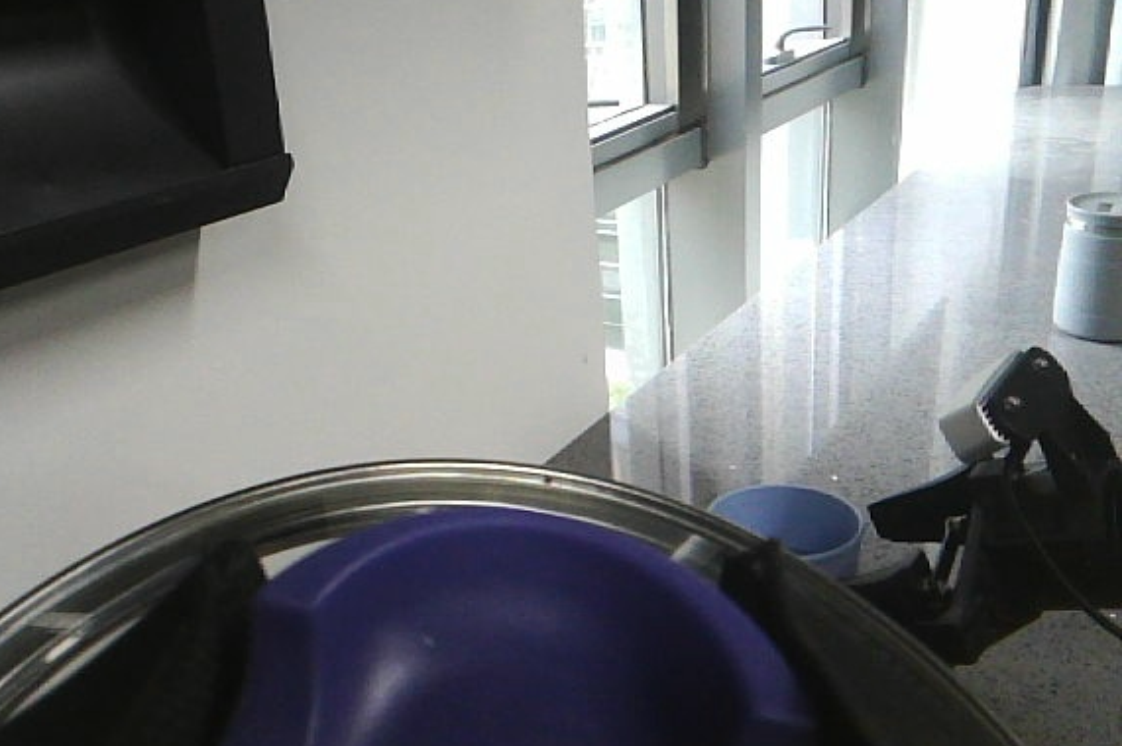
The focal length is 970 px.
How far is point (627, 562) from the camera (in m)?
0.098
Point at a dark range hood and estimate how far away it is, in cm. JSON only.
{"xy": [42, 89], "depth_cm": 39.9}
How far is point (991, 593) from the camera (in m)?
0.425
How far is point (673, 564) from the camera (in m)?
0.099
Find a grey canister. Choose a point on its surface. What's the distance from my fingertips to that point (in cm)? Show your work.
Where the fingertips would meet: pixel (491, 616), depth ~ 11.6 cm
Grey canister: pixel (1089, 266), depth ~ 95.2 cm
Forward = object depth - fingertip depth = 95.2 - 11.6 = 83.6 cm
Right of the fingertips ~ 58.0 cm
Down from the fingertips ~ -10.7 cm
Total distance = sqrt(forward**2 + right**2 + down**2) = sqrt(83.6**2 + 58.0**2 + (-10.7)**2) = 102.3 cm
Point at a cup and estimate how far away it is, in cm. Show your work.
Location: (786, 521)
Edge pixels: (745, 487), (859, 549)
Apparent size = sqrt((859 - 745)**2 + (549 - 487)**2) = 130 px
Actual size ~ 7.8 cm
Depth = focal length * actual size / apparent size = 970 * 7.8 / 130 = 58.2 cm
